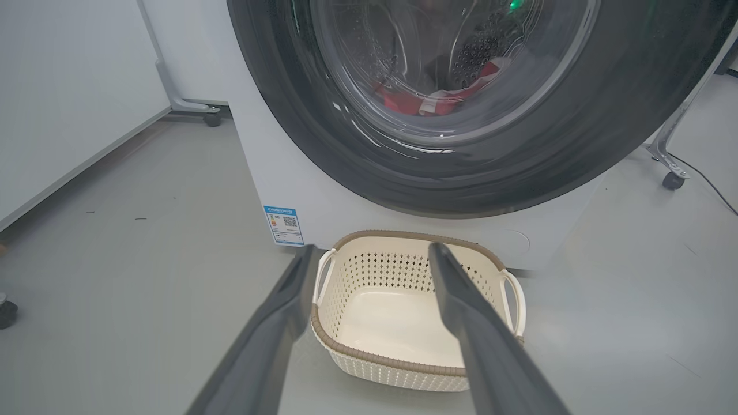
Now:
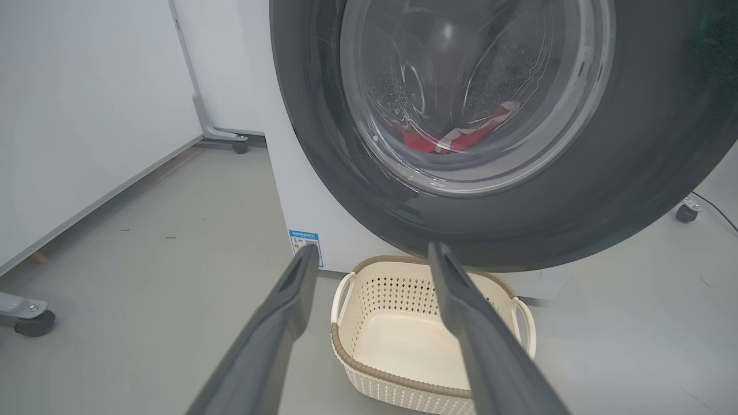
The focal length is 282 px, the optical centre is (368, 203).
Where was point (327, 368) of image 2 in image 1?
[310, 348]
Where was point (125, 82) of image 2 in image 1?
[77, 49]
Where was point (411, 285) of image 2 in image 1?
[397, 260]
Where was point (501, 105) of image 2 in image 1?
[490, 61]
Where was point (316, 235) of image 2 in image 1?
[293, 210]
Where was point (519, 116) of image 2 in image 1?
[508, 72]
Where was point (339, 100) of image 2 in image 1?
[312, 57]
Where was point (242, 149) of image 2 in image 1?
[214, 122]
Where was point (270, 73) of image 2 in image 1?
[229, 25]
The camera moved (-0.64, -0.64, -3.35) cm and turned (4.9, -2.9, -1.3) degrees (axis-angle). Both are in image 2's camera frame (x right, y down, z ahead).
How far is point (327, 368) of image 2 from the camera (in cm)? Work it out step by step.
In image 1: (310, 348)
Lens distortion: small
Without the rotation = (310, 348) rotated by (-4.9, 2.9, 1.3) degrees = (319, 377)
Disparity in y = 377 - 368 = 9 px, too small to triangulate
Estimated depth ≈ 45.3 cm
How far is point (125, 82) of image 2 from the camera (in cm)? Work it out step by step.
In image 1: (77, 49)
Lens distortion: too large to triangulate
Estimated depth ≈ 76.3 cm
